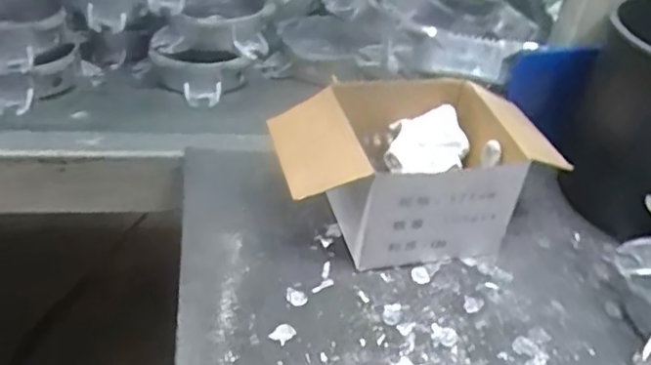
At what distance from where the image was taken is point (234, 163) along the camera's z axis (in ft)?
2.09

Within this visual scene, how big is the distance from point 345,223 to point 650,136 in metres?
0.28

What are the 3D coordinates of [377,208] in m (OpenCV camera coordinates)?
(0.040, 0.020, 0.477)

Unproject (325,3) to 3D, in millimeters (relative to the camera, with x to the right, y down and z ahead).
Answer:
(-1, -236, 821)

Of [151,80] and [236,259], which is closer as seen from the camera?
[236,259]

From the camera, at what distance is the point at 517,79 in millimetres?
616

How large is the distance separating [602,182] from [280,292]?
318 mm

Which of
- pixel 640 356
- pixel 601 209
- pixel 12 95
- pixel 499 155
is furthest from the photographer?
pixel 12 95

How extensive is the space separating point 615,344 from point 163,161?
1.489 ft

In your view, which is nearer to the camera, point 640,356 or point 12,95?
point 640,356

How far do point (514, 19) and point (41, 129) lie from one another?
0.57 m

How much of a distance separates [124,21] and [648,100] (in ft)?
1.95

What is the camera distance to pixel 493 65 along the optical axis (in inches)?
24.38

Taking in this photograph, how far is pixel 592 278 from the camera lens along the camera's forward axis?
0.54 metres

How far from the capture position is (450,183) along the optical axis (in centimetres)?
48.2

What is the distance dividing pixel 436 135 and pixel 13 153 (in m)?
0.42

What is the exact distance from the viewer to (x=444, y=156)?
57.9 centimetres

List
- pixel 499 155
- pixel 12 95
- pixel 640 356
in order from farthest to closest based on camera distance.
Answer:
pixel 12 95, pixel 499 155, pixel 640 356

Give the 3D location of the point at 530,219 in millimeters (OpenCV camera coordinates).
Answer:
(196, 35, 598)

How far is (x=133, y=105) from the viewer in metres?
0.74

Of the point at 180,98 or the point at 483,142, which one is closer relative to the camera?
the point at 483,142

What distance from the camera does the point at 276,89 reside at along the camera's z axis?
80.0 centimetres

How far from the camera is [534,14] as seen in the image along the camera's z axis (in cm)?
77.5
